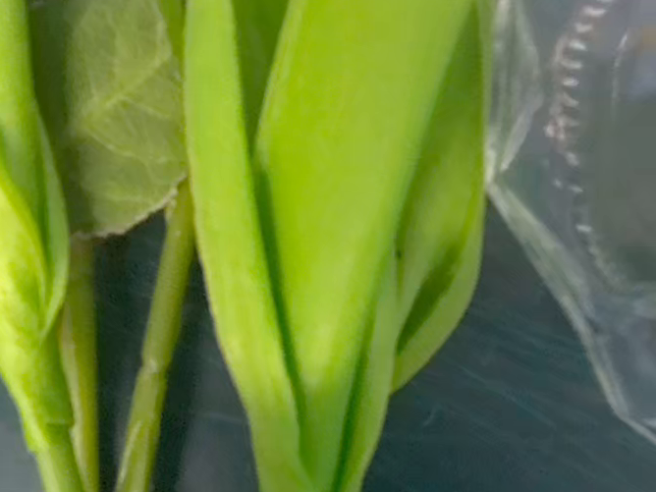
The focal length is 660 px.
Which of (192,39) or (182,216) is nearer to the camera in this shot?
(192,39)

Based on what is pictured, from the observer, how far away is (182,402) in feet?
0.343

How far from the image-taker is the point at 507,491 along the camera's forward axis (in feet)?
0.344

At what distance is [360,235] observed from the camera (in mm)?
79

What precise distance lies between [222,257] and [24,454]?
5.4cm

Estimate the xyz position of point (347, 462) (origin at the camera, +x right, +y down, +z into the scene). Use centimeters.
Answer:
(0.2, 2.6, 8.5)

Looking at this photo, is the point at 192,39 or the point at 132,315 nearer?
the point at 192,39

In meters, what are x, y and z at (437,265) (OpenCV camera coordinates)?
(0.015, 0.003, 0.095)

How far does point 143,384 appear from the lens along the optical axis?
0.101 meters

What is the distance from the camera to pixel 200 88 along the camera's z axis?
79 mm

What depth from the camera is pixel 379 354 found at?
0.087 metres

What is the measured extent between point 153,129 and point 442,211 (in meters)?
0.043

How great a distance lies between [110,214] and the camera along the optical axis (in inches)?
3.75

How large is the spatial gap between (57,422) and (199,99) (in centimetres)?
4.7

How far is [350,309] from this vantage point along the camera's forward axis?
0.262 ft

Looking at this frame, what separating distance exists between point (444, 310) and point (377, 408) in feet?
0.057

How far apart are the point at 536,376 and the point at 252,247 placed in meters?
0.054

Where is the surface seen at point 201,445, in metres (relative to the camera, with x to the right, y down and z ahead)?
(-0.021, 0.030, 0.104)

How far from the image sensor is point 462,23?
0.077 m
